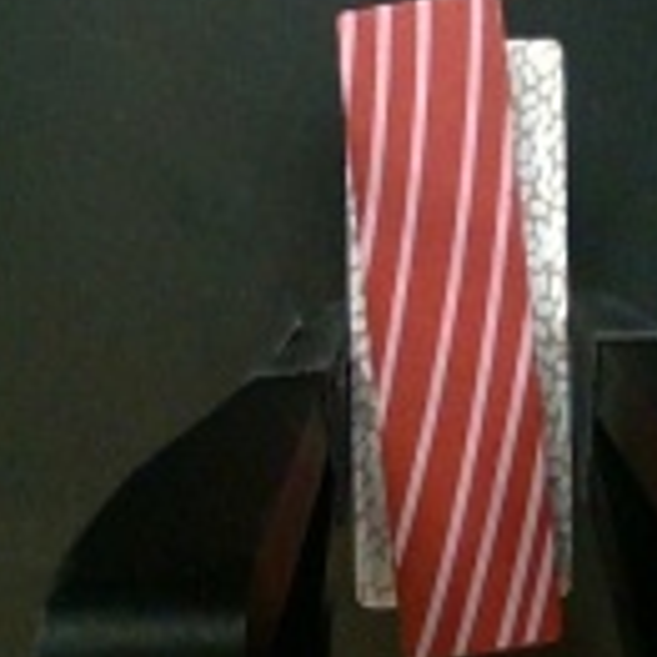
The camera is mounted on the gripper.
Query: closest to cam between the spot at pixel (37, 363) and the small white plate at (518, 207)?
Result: not visible
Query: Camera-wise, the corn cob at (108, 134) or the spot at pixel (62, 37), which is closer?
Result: corn cob not visible
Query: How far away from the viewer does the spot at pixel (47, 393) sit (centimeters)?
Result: roughly 18.4cm
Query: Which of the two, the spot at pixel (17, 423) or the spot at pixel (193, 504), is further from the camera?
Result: the spot at pixel (17, 423)
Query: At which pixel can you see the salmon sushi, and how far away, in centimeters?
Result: (458, 303), 11.8cm
